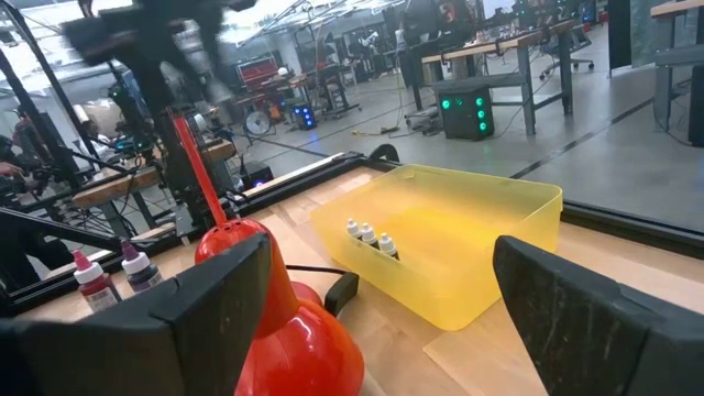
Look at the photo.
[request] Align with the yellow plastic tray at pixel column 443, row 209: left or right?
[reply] Right!
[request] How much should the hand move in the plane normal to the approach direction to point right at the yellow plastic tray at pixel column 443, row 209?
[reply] Right: 121 millimetres and down: 138 millimetres
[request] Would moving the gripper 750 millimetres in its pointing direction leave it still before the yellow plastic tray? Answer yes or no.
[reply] no
